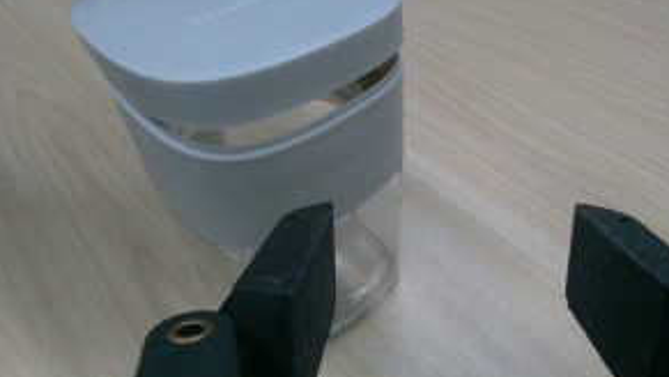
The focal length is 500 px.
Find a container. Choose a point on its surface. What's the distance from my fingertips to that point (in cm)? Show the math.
Where the fingertips would meet: pixel (450, 238), depth ≈ 11.2 cm
Container: pixel (240, 40), depth ≈ 11.6 cm
Forward = object depth - fingertip depth = 11.6 - 11.2 = 0.4 cm
Right of the fingertips ≈ -4.9 cm
Down from the fingertips ≈ -4.6 cm
Straight-line distance = sqrt(forward^2 + right^2 + down^2) = sqrt(0.4^2 + (-4.9)^2 + (-4.6)^2) = 6.7 cm
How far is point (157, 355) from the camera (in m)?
0.061
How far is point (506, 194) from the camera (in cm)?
25.3
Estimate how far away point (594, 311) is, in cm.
9.2
